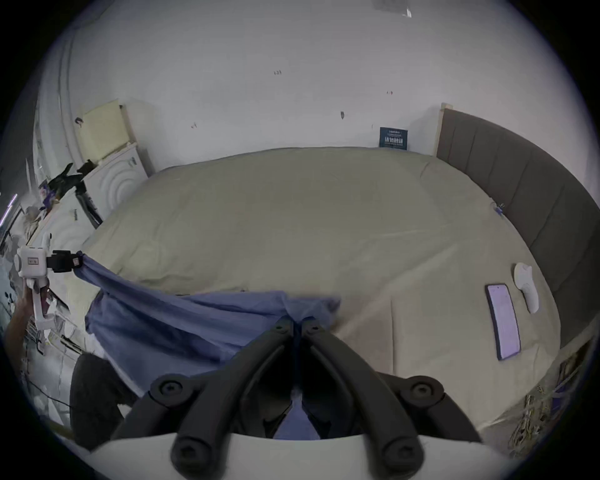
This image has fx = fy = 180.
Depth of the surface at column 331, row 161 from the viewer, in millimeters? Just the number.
707
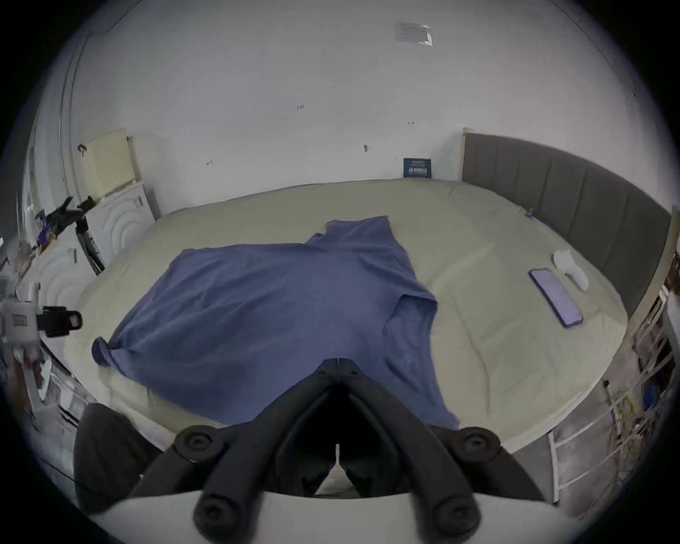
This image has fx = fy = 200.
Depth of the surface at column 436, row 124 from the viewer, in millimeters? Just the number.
867
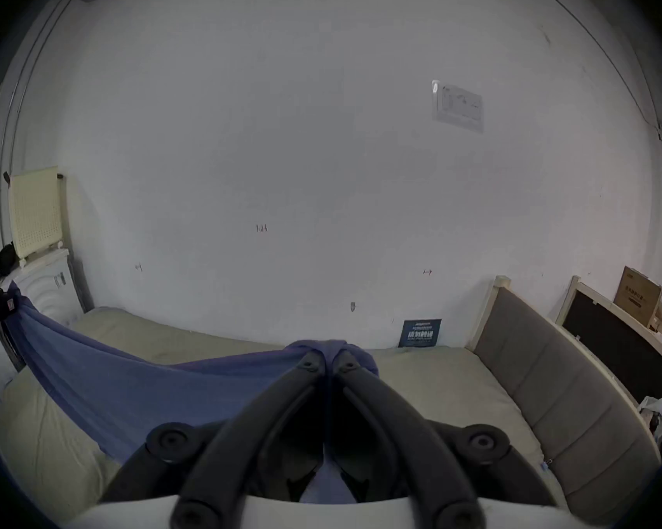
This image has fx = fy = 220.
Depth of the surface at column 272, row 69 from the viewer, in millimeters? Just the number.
526
